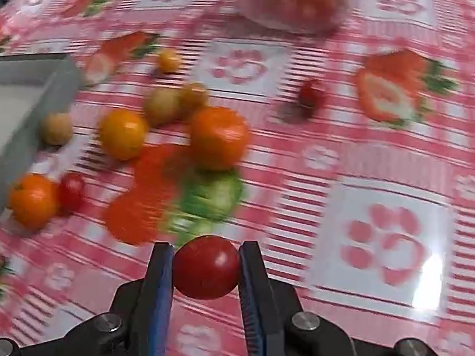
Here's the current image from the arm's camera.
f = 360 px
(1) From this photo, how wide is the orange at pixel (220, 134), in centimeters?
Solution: It measures about 3.4cm.
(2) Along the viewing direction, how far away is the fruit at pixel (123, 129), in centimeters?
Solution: Roughly 22.9cm.
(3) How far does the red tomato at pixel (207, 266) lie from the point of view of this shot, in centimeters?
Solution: Roughly 10.9cm from the viewpoint.
